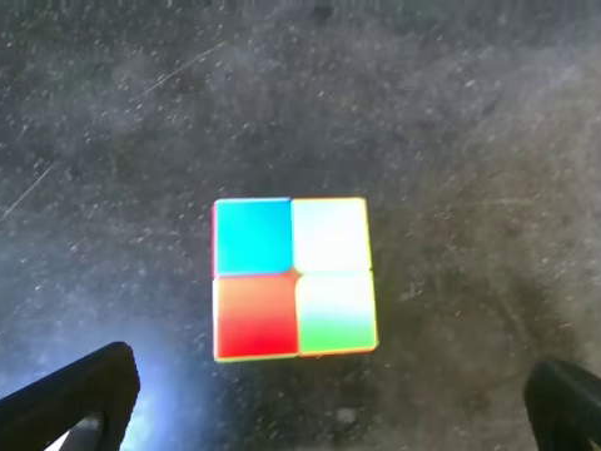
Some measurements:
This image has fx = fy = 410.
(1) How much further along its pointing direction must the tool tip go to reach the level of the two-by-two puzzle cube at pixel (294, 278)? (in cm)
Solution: about 3.2 centimetres
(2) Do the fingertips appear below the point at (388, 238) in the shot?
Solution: yes
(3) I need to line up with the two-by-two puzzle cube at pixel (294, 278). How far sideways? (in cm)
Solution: 1.3 centimetres left
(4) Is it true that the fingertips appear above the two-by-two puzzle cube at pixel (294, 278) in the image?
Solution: no
